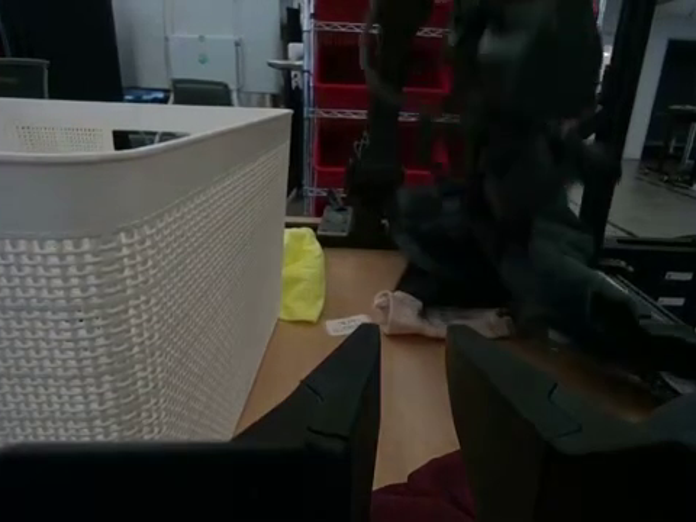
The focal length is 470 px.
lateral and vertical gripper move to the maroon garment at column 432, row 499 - right: 0.023 metres / down: 0.172 metres
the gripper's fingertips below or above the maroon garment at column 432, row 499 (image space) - above
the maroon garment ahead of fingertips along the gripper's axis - 0.118 metres
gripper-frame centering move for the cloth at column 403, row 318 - right: 0.019 metres / down: 0.174 metres
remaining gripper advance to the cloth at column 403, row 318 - 0.365 metres
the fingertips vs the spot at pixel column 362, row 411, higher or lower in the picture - higher
